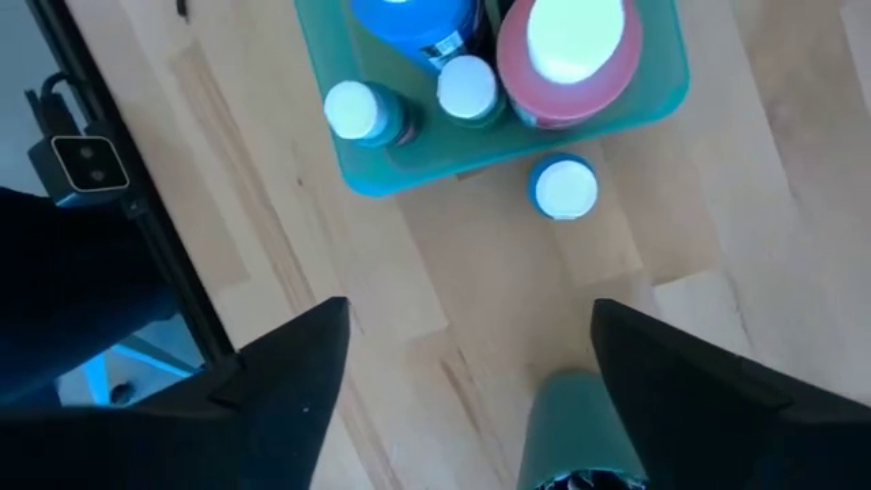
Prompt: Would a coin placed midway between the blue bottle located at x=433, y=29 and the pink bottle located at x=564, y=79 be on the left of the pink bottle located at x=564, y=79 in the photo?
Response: Yes

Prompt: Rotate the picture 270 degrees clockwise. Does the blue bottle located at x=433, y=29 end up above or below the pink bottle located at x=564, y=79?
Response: Below

